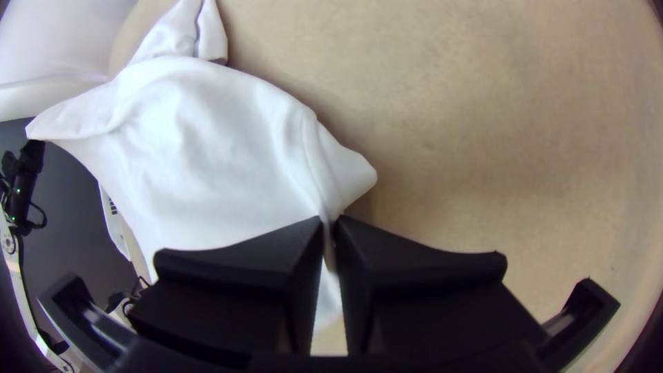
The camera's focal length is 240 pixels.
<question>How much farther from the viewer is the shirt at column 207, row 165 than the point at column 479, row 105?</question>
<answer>around 0.051 m</answer>
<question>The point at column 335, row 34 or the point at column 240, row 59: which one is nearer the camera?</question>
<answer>the point at column 335, row 34</answer>
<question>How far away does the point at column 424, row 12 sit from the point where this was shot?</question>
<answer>around 0.105 m</answer>
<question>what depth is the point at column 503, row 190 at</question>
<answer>around 0.099 m</answer>
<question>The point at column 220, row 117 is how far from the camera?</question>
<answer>around 0.143 m</answer>
